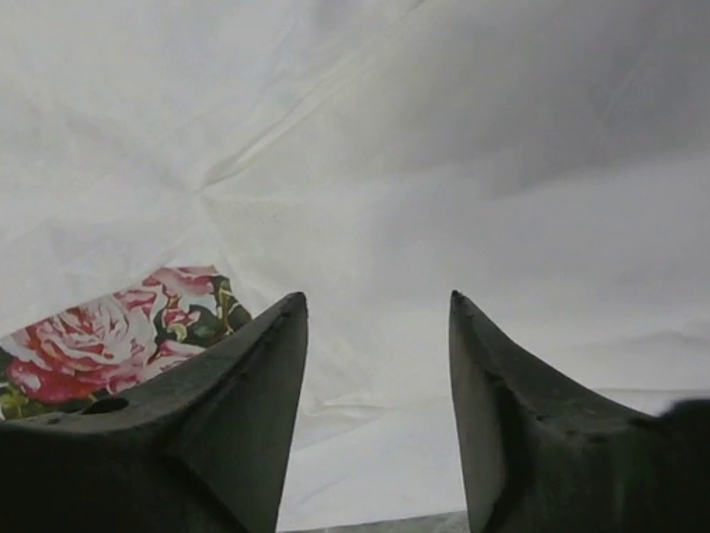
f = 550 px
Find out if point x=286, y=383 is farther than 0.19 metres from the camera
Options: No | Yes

No

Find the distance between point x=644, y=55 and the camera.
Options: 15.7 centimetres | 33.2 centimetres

15.7 centimetres

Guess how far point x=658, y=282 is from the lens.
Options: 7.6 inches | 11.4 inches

7.6 inches

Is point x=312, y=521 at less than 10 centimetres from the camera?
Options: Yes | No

No

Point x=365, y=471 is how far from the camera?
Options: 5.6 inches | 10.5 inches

10.5 inches

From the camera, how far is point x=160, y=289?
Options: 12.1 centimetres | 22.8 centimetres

22.8 centimetres

